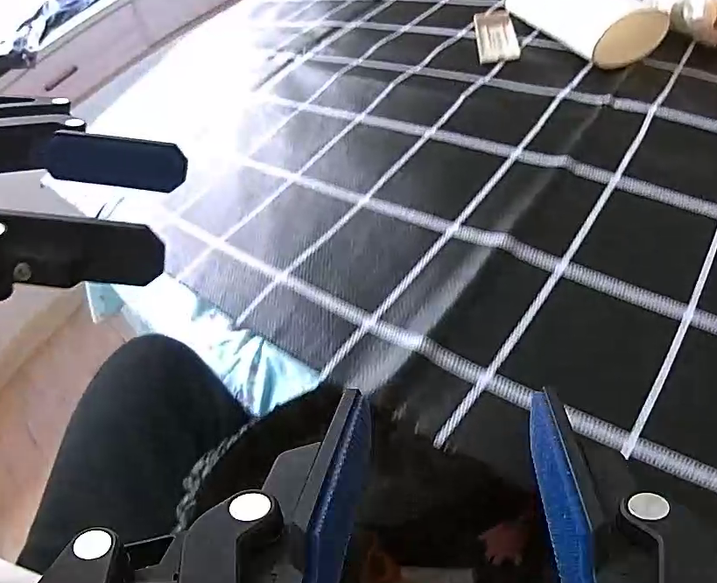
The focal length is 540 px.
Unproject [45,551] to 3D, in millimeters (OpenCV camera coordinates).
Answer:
(-252, 195, 329)

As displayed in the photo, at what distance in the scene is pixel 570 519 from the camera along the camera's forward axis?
76 millimetres

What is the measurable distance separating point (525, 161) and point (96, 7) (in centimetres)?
157.3

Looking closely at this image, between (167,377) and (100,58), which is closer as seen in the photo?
(167,377)

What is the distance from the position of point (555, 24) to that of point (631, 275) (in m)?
0.171

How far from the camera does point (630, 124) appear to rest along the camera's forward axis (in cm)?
21.5

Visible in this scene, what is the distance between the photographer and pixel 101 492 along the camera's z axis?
35.7cm

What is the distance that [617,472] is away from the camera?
3.32 inches

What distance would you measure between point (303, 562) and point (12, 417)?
1680 millimetres

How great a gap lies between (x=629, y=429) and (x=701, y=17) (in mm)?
239

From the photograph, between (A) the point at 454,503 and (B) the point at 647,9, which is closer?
(B) the point at 647,9

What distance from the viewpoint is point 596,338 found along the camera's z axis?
15.7 cm

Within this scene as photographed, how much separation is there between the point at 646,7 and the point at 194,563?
11.76 inches

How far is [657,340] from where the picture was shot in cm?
14.9

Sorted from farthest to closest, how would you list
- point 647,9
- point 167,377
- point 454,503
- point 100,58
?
point 100,58 → point 167,377 → point 454,503 → point 647,9

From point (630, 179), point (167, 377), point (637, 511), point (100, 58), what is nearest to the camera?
point (637, 511)

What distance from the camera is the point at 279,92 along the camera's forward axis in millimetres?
336

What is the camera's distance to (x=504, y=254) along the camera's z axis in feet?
0.627

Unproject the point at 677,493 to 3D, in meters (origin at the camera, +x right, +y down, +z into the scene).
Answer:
(0.082, 0.055, 0.117)

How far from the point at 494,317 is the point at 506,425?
0.133ft

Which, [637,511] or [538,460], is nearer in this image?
[637,511]

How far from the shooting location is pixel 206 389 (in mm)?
485

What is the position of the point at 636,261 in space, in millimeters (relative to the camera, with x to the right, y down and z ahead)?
(96, -10, 170)
